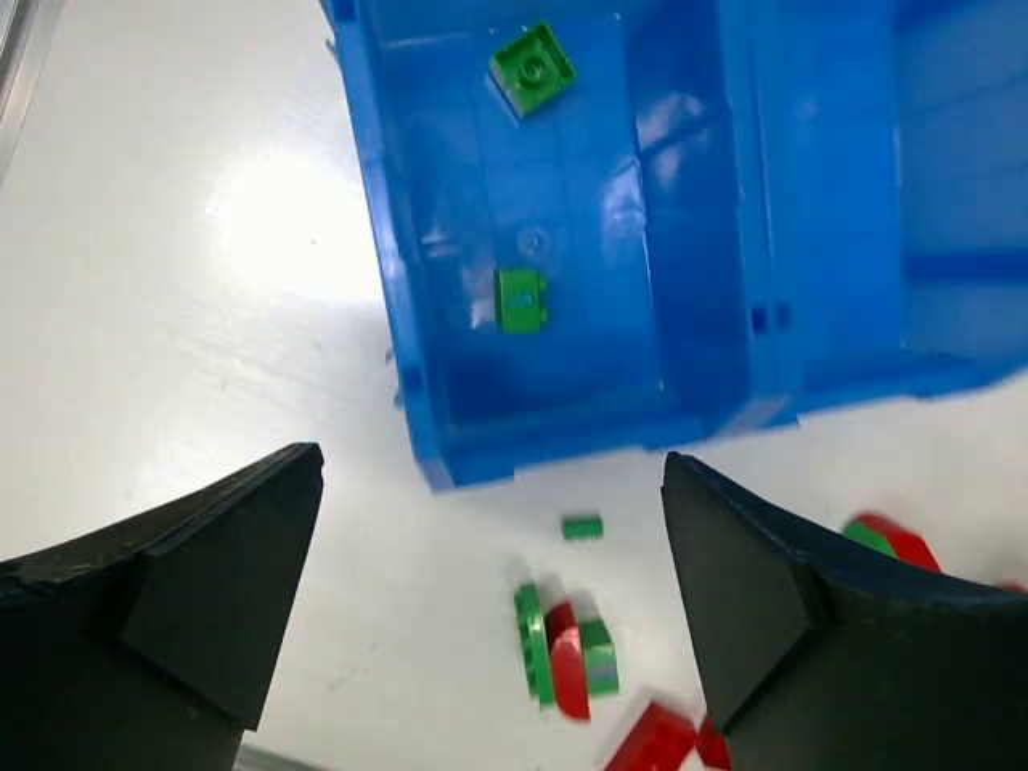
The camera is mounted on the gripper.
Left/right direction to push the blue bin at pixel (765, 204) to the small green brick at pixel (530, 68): left.
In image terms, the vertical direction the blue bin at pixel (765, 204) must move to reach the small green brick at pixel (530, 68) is up.
